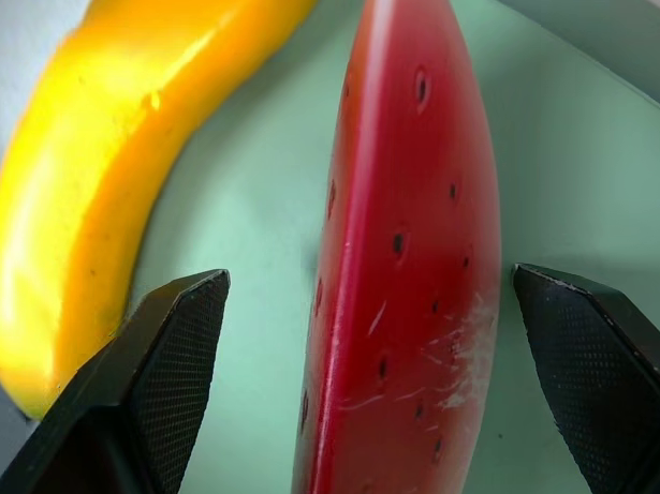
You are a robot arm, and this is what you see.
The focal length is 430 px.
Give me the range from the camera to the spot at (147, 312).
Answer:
Roughly 7.1 cm.
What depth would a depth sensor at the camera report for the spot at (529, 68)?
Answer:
Roughly 10.2 cm.
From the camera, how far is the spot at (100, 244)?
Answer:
11.7 cm, roughly.
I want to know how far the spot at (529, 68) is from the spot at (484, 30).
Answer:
About 1.5 cm.
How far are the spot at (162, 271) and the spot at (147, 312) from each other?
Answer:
Roughly 6.8 cm in a straight line.
